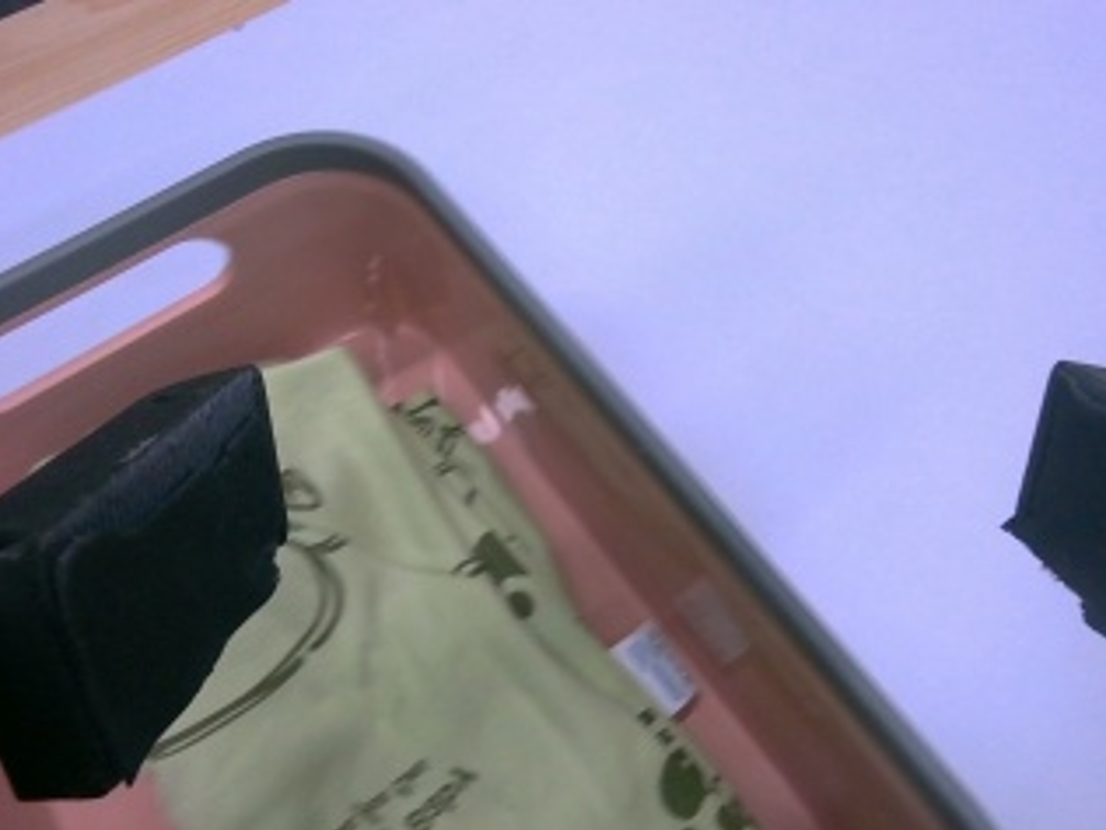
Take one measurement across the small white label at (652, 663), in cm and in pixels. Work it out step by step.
Physical size: about 2.6 cm
Edge pixels: (632, 636), (684, 706)
Apparent size = sqrt((684 - 632)^2 + (706 - 636)^2) = 87 px
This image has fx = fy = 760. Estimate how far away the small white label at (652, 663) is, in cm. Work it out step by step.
Depth = focal length * physical size / apparent size = 760 * 2.6 / 87 = 22.7 cm
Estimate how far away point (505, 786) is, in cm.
19.8
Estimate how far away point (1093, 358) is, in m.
0.291
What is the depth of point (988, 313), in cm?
29.9
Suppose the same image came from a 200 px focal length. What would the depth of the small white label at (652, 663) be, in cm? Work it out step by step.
Depth = focal length * physical size / apparent size = 200 * 2.6 / 87 = 6.0 cm
